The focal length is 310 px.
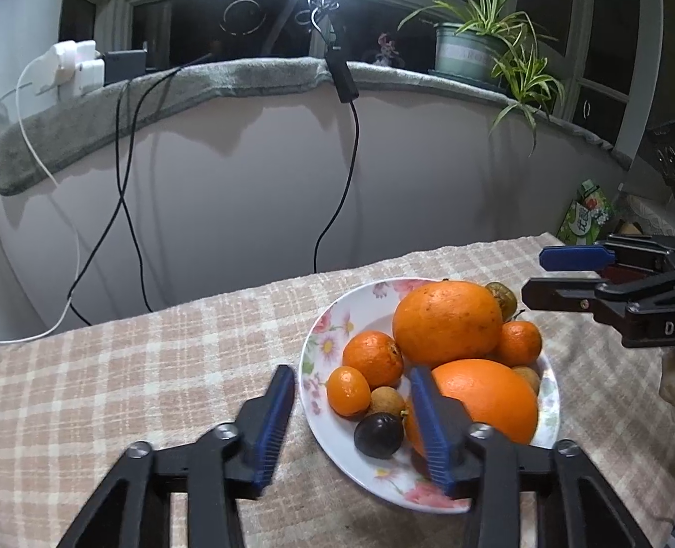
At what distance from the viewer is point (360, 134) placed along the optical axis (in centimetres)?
37.0

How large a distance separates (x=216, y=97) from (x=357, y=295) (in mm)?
259

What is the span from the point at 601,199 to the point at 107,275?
3.452ft

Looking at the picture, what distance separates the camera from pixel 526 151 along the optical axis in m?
0.49

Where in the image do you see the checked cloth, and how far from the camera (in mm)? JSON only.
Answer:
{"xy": [109, 361], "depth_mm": 188}

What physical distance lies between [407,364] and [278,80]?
30.9 cm

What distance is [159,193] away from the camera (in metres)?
0.31

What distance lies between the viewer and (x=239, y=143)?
1.054 feet

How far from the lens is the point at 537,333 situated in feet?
0.57

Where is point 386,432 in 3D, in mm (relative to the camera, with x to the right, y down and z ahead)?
(24, 79, 137)

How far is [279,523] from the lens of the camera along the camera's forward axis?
0.12 meters

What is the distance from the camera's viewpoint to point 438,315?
16.4 centimetres

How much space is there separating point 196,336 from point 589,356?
0.36m

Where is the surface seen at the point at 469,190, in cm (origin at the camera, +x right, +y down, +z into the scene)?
(23.2, -15.2, 50.0)

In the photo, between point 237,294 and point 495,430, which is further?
point 237,294

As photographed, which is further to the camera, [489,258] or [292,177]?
[292,177]

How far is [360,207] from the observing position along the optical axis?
44.3 centimetres
